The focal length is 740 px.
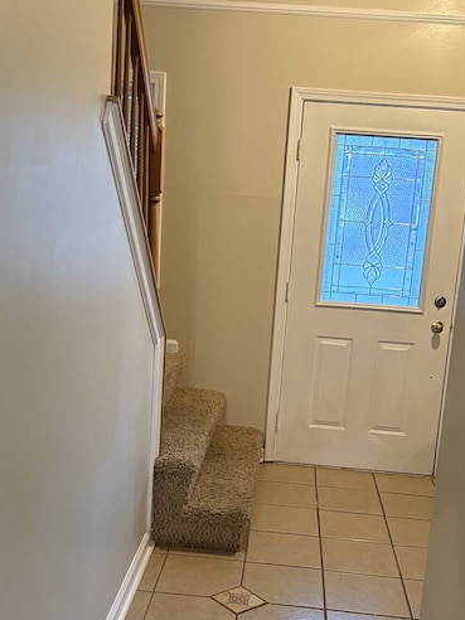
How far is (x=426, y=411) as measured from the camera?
161 inches

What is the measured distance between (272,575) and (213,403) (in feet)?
3.59

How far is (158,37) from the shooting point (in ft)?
12.8

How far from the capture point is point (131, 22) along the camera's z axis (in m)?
2.52

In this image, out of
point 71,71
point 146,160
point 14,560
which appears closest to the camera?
point 14,560

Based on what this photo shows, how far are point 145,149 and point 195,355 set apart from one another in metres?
1.51

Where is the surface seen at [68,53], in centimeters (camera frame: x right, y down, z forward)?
(-37, -58, 174)

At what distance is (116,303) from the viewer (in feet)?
7.53

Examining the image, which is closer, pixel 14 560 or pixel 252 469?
pixel 14 560

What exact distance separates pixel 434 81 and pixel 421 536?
7.43 ft

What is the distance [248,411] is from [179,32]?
203 centimetres

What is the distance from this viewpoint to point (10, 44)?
1360 millimetres

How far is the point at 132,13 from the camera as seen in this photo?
2.50 meters

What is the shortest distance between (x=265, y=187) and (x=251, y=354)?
0.91m

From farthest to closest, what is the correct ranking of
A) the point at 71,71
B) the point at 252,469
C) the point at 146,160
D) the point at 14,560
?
1. the point at 252,469
2. the point at 146,160
3. the point at 71,71
4. the point at 14,560

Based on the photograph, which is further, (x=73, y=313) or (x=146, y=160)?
(x=146, y=160)

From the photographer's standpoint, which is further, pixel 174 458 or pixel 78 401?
pixel 174 458

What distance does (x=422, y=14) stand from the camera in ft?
12.4

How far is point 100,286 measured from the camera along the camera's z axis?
2079mm

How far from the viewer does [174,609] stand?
264 cm

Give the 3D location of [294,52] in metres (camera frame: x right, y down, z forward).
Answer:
(0.32, -1.31, 3.87)

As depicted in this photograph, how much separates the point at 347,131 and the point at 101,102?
210 cm

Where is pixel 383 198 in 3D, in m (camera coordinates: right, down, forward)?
(0.80, -0.58, 3.94)
